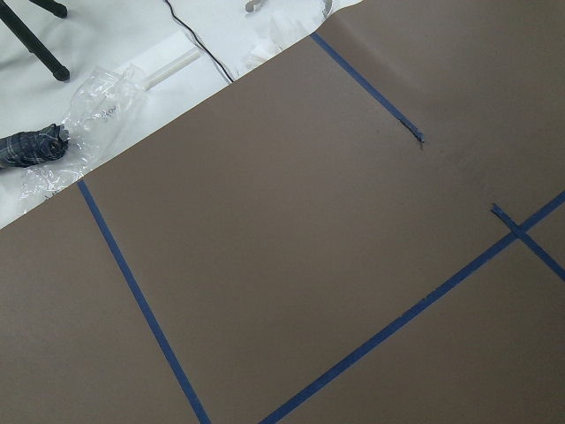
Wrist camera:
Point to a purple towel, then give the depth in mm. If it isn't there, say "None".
None

In this picture, how far from the camera is the surface at (94,124), in mm?
I'd estimate 725 millimeters.

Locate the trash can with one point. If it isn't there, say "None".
None

Report the depth value at the plastic bag. In mm, please. If it isn't there, say "None".
Roughly 736 millimeters.

